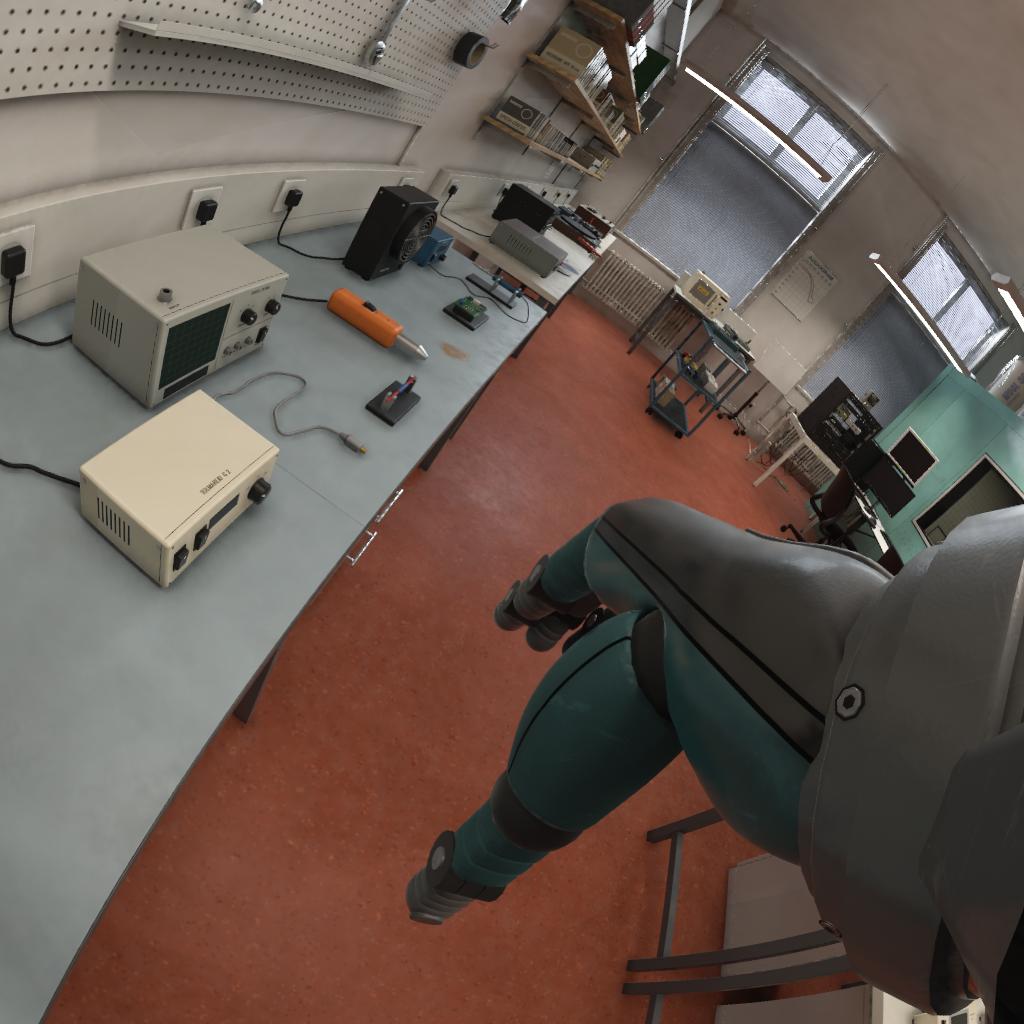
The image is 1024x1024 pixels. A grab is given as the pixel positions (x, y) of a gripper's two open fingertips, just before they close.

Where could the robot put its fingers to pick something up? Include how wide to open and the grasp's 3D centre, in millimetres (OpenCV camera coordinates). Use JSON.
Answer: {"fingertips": [[372, 393], [412, 418]], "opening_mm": 84, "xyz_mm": [-211, -188, 901]}

